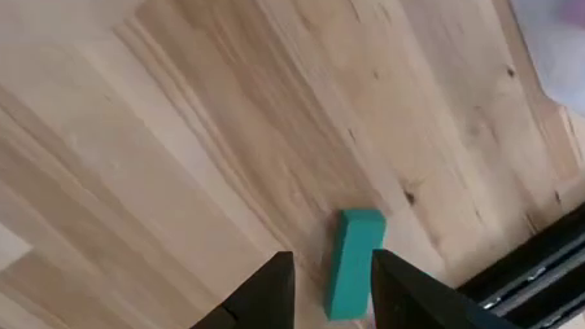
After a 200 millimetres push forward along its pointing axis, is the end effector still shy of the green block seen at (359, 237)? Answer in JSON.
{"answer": false}
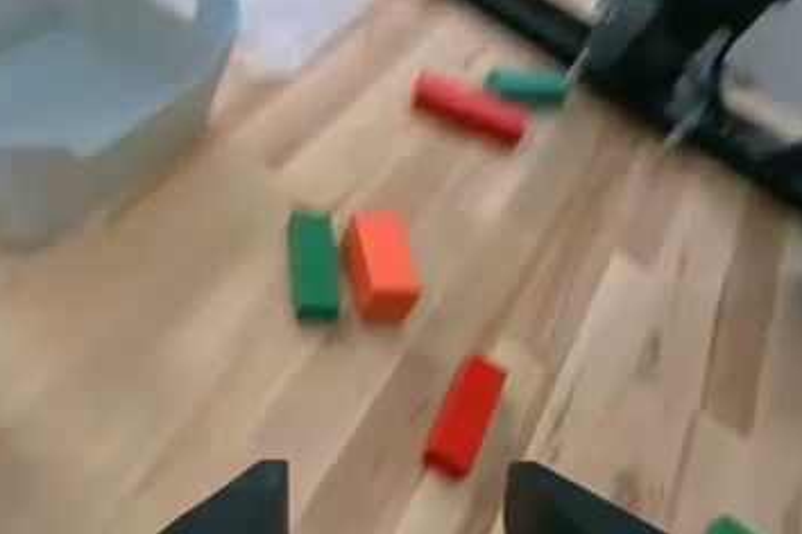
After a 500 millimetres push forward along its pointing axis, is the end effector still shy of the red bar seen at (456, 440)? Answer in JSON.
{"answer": false}
